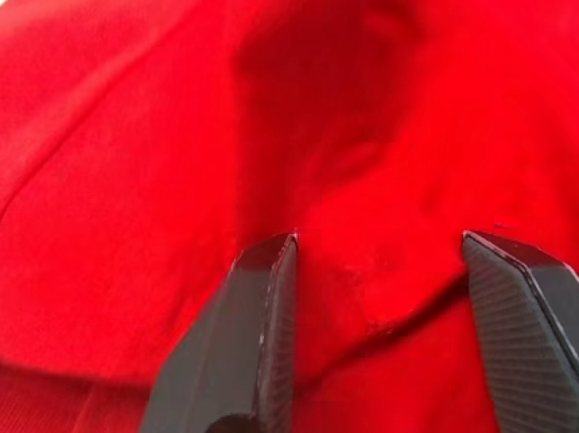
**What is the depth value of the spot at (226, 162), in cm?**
10.4

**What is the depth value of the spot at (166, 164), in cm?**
10.6

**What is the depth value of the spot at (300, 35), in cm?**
9.8

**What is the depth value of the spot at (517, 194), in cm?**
10.6

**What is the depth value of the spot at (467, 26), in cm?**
12.1

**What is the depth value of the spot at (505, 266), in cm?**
7.8

